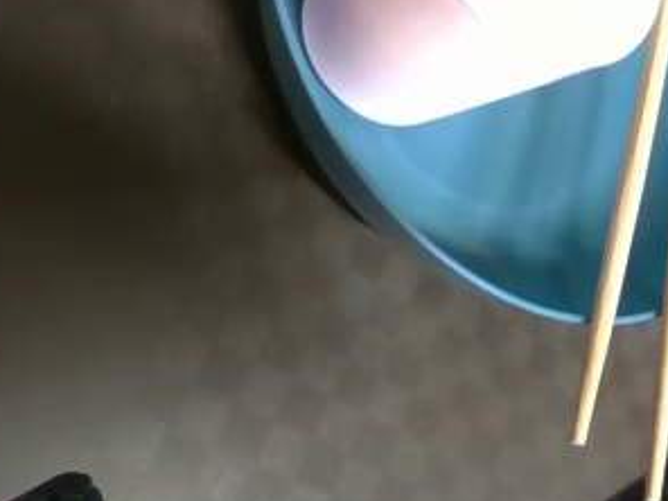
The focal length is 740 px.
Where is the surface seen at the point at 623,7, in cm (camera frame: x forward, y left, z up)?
(16.7, -6.9, 5.8)

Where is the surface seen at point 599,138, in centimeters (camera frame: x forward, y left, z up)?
(27.2, -10.3, 4.3)

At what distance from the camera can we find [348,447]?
214mm

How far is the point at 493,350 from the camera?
24.0 cm

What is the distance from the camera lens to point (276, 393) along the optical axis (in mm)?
209

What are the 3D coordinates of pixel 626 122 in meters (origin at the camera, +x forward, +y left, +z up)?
(0.277, -0.116, 0.051)

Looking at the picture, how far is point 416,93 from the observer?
200 mm

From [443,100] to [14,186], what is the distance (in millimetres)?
111

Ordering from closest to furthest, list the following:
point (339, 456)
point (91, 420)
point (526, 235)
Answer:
point (91, 420) < point (339, 456) < point (526, 235)

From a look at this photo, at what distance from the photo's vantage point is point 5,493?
0.179 metres

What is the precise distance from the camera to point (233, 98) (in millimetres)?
218

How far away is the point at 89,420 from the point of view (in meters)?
0.188

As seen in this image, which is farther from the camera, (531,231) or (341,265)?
(531,231)

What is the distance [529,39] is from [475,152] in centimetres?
9.4

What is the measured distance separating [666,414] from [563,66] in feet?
0.335

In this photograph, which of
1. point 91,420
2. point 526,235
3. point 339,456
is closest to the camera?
point 91,420

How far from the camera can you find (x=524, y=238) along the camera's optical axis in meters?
0.249

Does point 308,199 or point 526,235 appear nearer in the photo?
point 308,199

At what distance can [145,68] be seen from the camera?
8.24 inches

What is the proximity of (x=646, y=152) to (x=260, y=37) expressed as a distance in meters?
0.120

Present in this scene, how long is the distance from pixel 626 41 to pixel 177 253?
12.7 cm

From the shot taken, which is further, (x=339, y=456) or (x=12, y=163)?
(x=339, y=456)

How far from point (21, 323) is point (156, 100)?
6.8 cm
